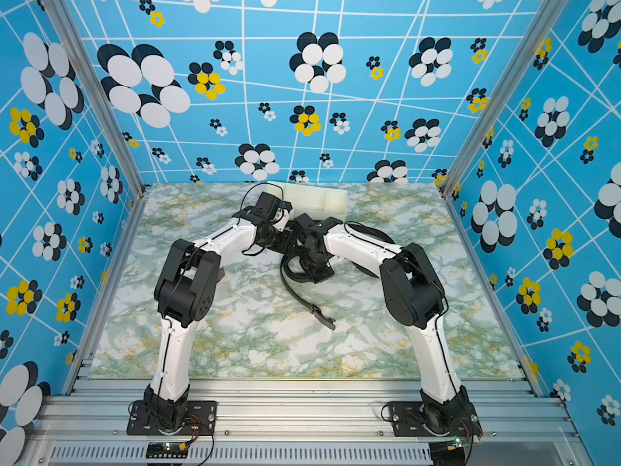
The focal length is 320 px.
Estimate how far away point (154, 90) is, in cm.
97.1
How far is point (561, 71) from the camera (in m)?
0.775
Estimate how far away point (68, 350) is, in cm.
86.6
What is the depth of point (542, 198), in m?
0.833
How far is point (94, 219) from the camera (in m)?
0.986
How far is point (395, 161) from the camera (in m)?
1.172
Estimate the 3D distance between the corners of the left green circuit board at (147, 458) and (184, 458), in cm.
8.4
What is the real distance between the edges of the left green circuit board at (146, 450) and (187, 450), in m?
0.094
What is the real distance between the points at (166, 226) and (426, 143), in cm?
95.0
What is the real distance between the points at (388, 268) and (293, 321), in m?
0.425
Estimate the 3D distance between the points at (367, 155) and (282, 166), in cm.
31.0
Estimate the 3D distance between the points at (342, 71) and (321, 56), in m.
0.077
